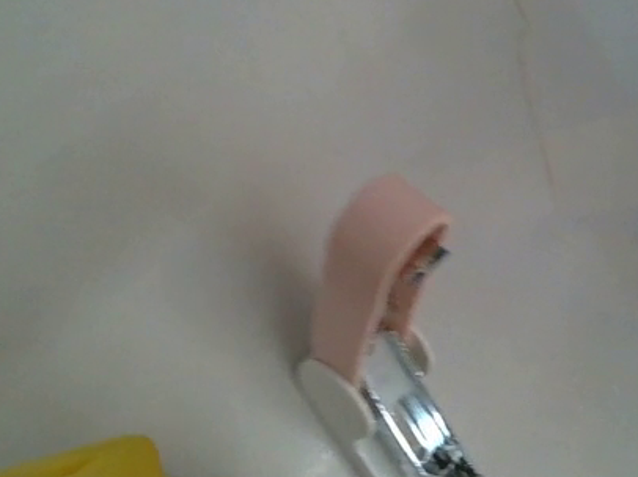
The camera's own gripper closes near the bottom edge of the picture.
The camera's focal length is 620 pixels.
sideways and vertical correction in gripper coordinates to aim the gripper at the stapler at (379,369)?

Left 1.0 cm and down 2.9 cm

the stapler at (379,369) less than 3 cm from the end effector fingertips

No

